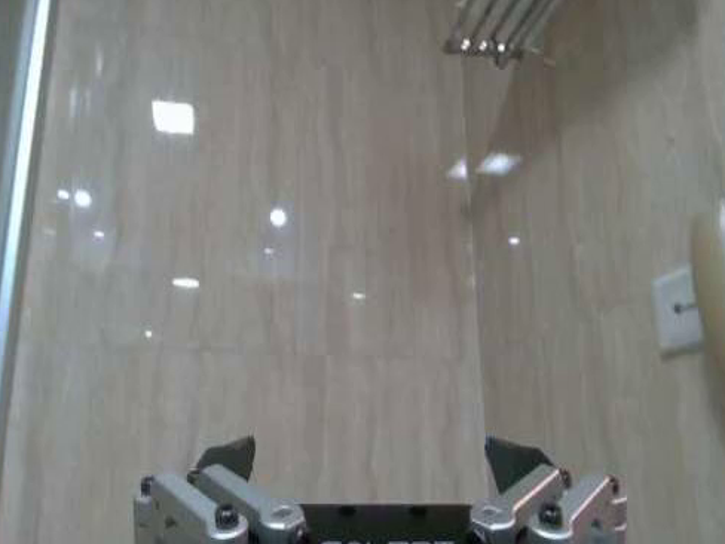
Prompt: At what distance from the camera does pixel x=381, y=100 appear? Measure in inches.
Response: 54.3in

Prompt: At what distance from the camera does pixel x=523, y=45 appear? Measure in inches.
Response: 45.0in

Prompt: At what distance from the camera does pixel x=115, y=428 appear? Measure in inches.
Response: 39.0in

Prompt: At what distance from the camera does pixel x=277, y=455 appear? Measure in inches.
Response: 42.8in

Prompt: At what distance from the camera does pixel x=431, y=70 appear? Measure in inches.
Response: 57.4in

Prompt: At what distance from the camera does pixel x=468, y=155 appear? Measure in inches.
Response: 55.7in

